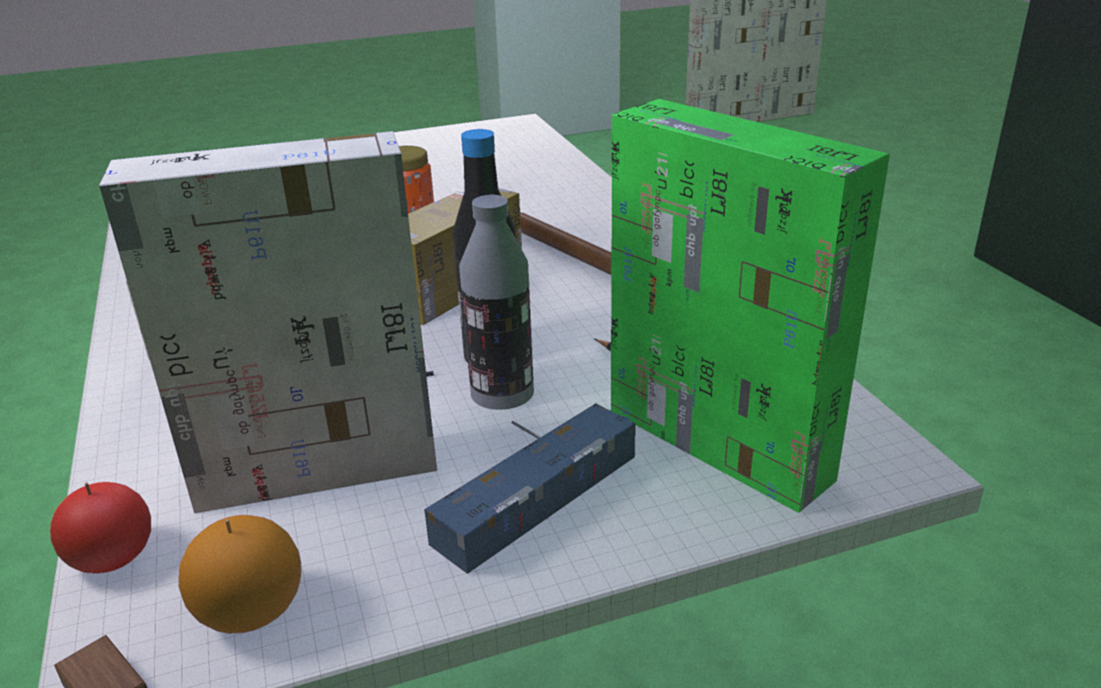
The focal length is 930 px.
> What's the distance to pixel (95,121) from the camera position?
Looks like 152.0 inches.
> Say the depth of the bottle at (496,310).
The camera is 31.9 inches from the bottle at (496,310).
> Find the distance between the bottle at (496,310) and pixel (771,485).
About 10.8 inches apart.
> Which lies at a shorter distance from the camera: pixel (771,485) or pixel (467,203)?
Pixel (771,485) is closer.
> So is the box at (278,313) further from the camera than 10 inches, would you say?
Yes.
> is the camera less than 23 inches away from pixel (166,437)
No.
> Camera distance of pixel (836,371)?
It's 26.9 inches away.
